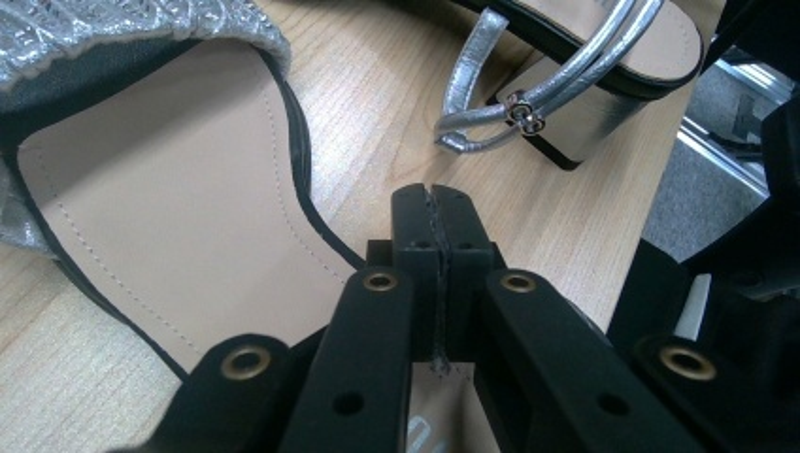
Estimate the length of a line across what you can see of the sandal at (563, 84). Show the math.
Real size ≈ 7.8 cm
Edges: (450, 84), (683, 84)
Apparent size = 683 - 450 = 233 px
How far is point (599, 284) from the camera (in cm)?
16.1
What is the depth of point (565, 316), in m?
0.067
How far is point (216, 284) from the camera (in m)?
0.104
